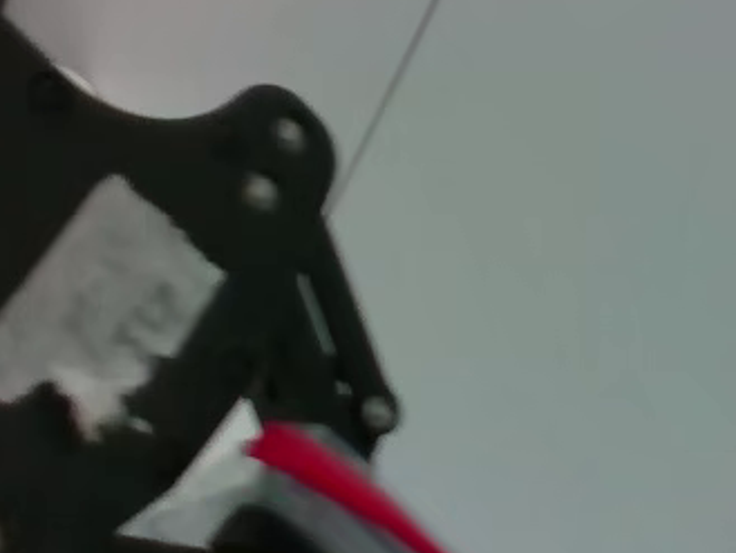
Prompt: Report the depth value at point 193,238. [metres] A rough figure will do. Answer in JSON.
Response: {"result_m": 0.19}

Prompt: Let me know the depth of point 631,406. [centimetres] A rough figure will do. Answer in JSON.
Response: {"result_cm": 50}

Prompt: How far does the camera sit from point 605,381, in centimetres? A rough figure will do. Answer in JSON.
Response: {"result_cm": 51}

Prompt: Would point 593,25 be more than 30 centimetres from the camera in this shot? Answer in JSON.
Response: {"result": true}

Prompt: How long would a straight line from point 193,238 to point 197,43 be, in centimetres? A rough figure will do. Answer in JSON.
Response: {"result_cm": 61}

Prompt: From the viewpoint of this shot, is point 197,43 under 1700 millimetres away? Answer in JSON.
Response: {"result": true}

